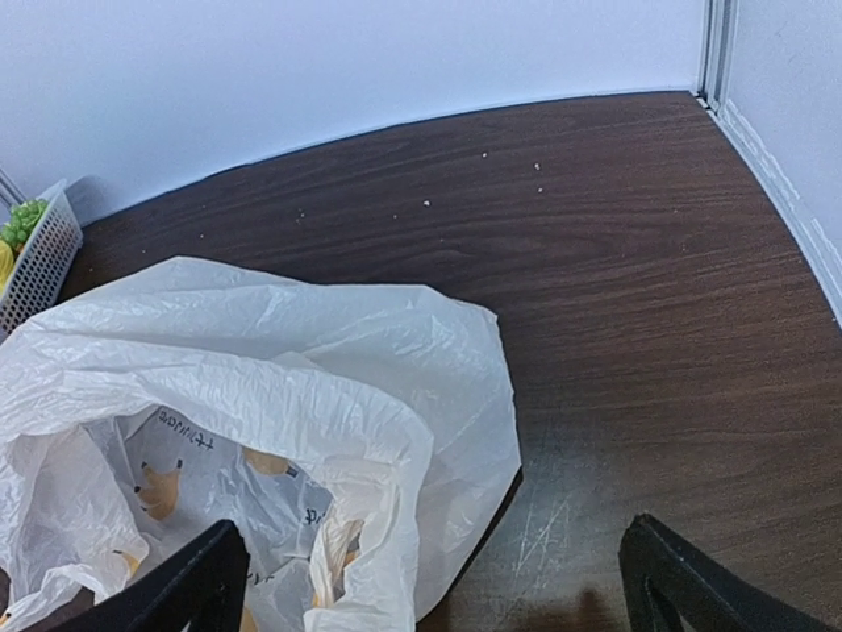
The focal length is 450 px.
Input: How far sideways must you move the gripper to be aligned with the plastic bag at <351, 411> (meters)?
Output: left by 0.035 meters
Input: How far into the scene is the plastic bag at <351, 411>, counting from the camera (meters)?
Output: 0.188 meters
